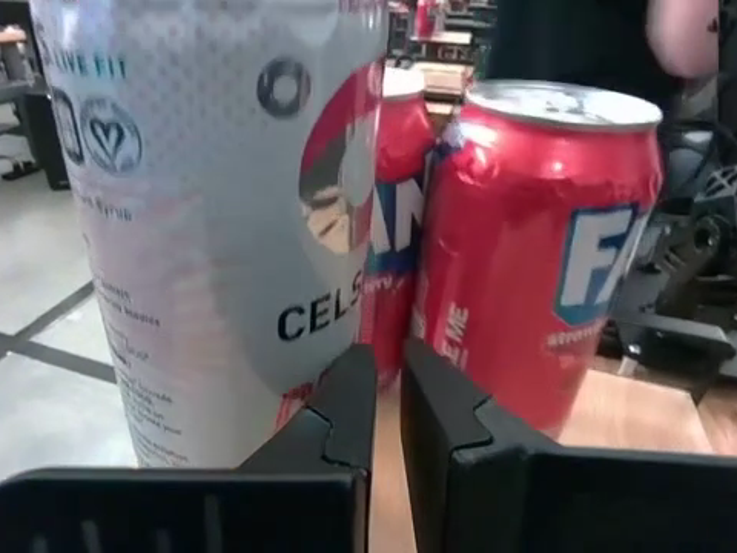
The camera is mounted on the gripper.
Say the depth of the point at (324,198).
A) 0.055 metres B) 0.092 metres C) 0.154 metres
B)
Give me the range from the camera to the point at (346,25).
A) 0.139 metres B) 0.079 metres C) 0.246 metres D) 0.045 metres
B)
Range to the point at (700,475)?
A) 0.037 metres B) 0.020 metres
A)
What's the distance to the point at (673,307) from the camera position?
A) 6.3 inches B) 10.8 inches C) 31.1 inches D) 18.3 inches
D)
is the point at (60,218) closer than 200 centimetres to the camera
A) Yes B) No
B)
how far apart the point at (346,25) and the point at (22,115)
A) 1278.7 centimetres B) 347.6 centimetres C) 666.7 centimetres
B)
